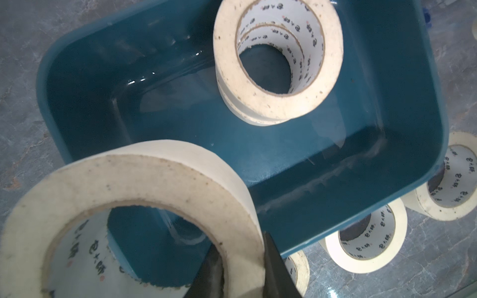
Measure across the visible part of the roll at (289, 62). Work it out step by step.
Actual span ≈ 11.2 cm
Edge pixels: (215, 62), (341, 62)
Span in the image = 341 - 215 = 126 px
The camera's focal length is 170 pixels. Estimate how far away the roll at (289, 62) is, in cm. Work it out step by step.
Distance from the camera = focal length * actual span / span in the image = 170 * 11.2 / 126 = 15.1 cm
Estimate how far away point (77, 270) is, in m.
0.081
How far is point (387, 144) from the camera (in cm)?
22.0
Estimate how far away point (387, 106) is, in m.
0.220
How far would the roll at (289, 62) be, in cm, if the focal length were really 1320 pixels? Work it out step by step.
Distance from the camera = focal length * actual span / span in the image = 1320 * 11.2 / 126 = 117.3 cm
